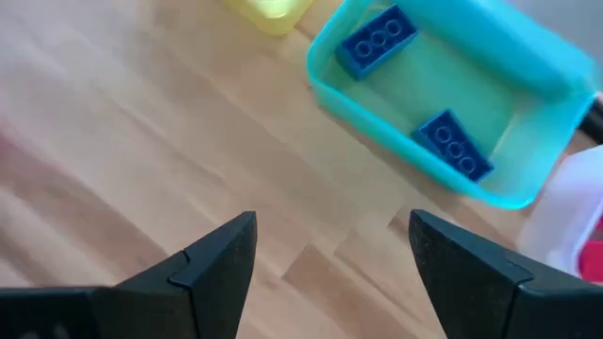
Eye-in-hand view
Distance (point [472, 123], the teal bin at [529, 55]) = 67 millimeters.
spatial distance point [356, 213] to point [448, 291] = 190 millimeters.
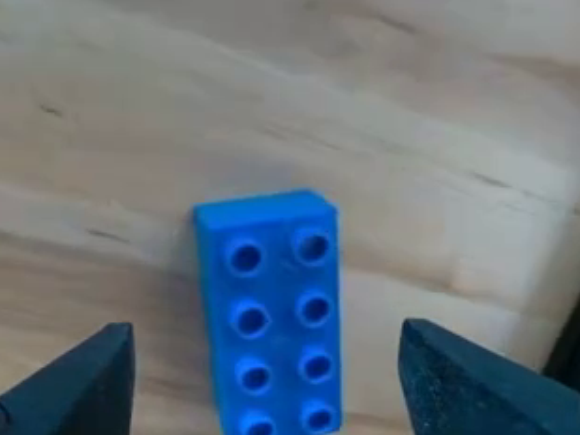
Distance (the blue eight-stud block at [269, 317], point [233, 233]) = 23 millimeters.
spatial distance point [368, 252] to point [293, 104] = 49 millimeters.
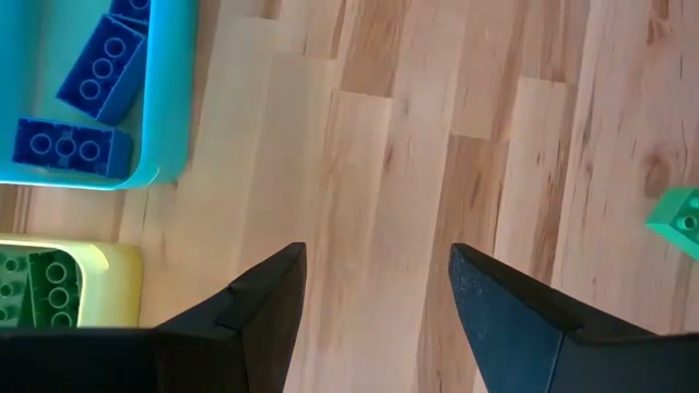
Distance (the teal bin at [169, 88], the yellow bin at [115, 268]) = 113 millimeters.
spatial distance point [24, 202] to point [611, 201] = 420 millimeters.
